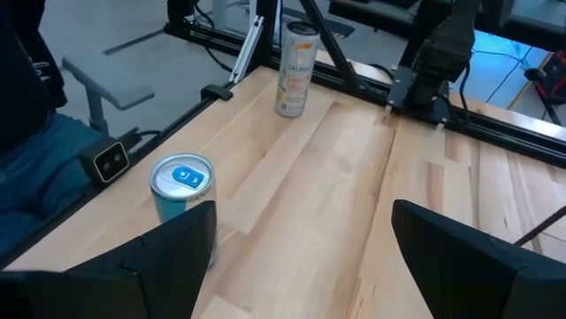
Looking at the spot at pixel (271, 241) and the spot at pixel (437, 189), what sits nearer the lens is the spot at pixel (271, 241).
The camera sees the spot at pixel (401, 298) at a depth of 32.0 cm.
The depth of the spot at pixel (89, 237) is 32.2 cm.
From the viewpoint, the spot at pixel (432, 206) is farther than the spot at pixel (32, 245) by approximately 11.9 cm.
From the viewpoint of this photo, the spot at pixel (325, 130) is 52.5 cm away.
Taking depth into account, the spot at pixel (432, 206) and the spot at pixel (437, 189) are 4.3 cm apart.
